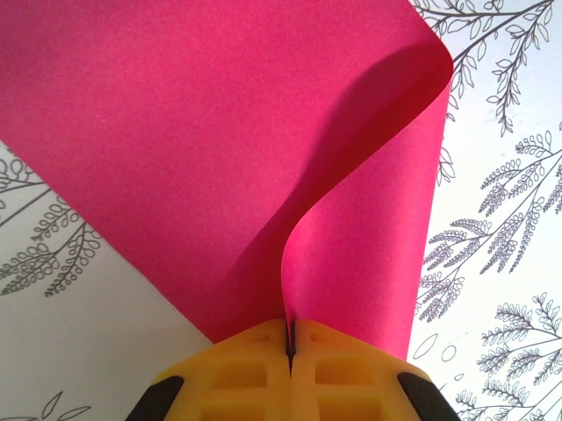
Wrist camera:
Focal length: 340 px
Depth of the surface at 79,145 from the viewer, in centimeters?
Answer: 7.2 cm, roughly.
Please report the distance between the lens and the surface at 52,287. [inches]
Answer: Approximately 3.0 in.
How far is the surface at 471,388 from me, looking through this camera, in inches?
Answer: Close to 4.9 in.
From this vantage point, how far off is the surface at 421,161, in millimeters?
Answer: Approximately 98 mm.
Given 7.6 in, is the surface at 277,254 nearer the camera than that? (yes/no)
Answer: Yes
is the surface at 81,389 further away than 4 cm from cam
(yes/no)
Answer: Yes
